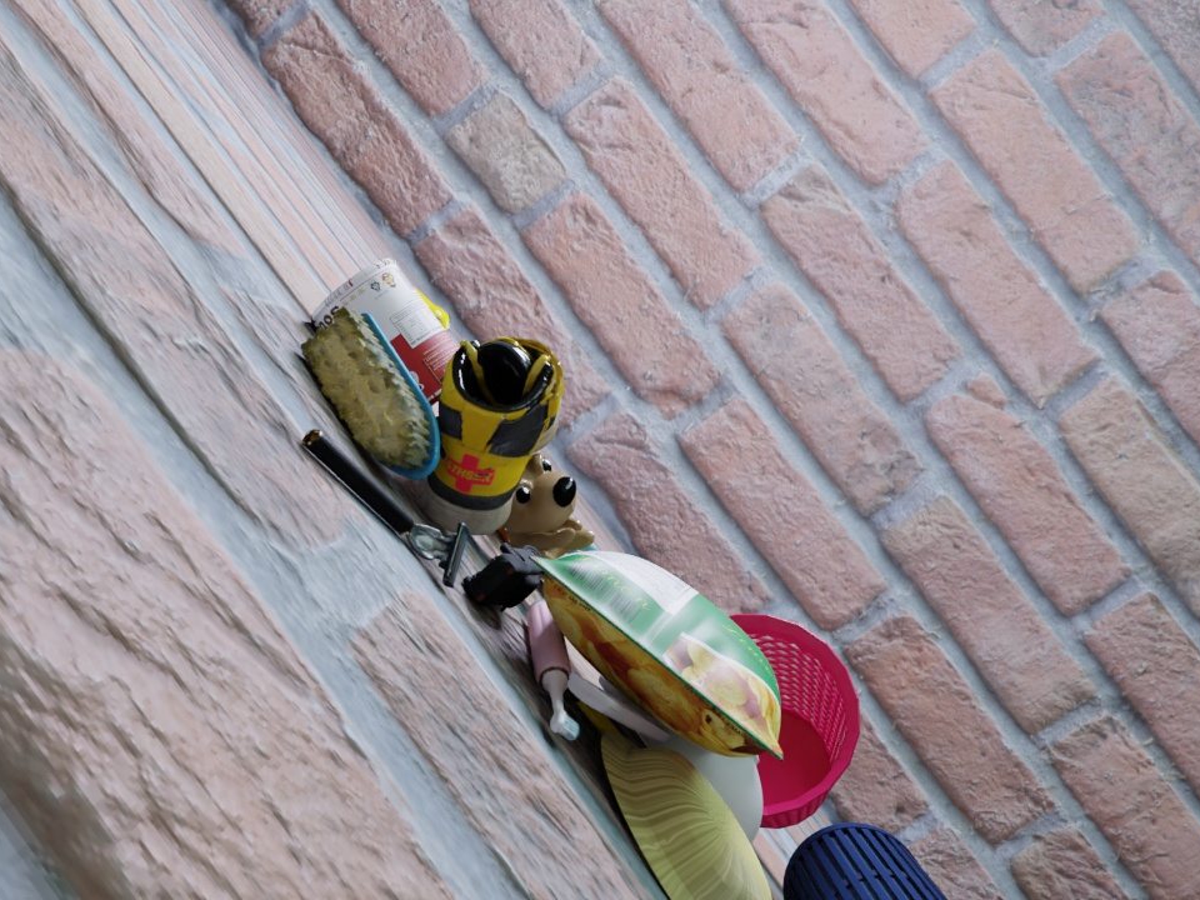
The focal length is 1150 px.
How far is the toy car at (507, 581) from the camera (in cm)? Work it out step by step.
Opposite edges: (475, 604), (538, 551)
True size across the view ~ 5.8 cm
Apparent size = sqrt((538 - 475)**2 + (604 - 551)**2) = 82 px
Distance from the camera = focal length * true size / apparent size = 1150 * 5.8 / 82 = 81.3 cm
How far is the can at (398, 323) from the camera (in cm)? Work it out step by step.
Opposite edges: (316, 306), (439, 390)
True size across the view ~ 12.4 cm
Apparent size = sqrt((439 - 316)**2 + (390 - 306)**2) = 149 px
Distance from the camera = focal length * true size / apparent size = 1150 * 12.4 / 149 = 95.7 cm
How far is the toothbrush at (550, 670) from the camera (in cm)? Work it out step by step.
Opposite edges: (536, 601), (568, 740)
True size across the view ~ 9.8 cm
Apparent size = sqrt((568 - 536)**2 + (740 - 601)**2) = 143 px
Distance from the camera = focal length * true size / apparent size = 1150 * 9.8 / 143 = 78.8 cm
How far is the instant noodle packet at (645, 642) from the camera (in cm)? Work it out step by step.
Opposite edges: (538, 559), (782, 758)
True size across the view ~ 22.7 cm
Apparent size = sqrt((782 - 538)**2 + (758 - 559)**2) = 315 px
Distance from the camera = focal length * true size / apparent size = 1150 * 22.7 / 315 = 82.9 cm
